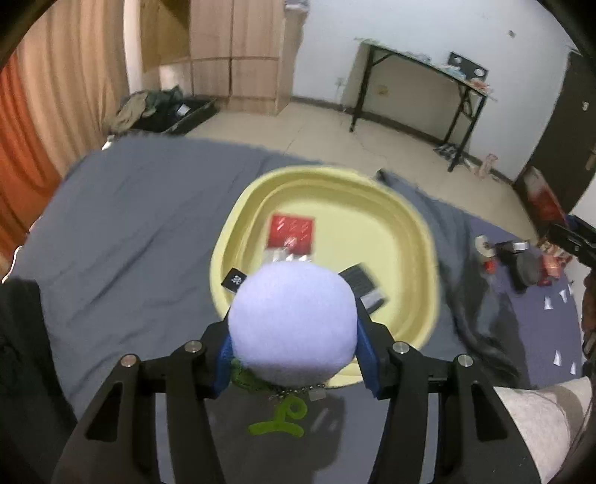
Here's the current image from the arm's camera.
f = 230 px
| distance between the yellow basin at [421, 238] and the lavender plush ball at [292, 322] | 0.252 m |
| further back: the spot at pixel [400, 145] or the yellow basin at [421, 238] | the spot at pixel [400, 145] |
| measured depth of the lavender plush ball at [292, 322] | 0.086 m |
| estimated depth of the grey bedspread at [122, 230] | 0.294 m |
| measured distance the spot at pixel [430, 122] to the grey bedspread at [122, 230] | 2.171 m |
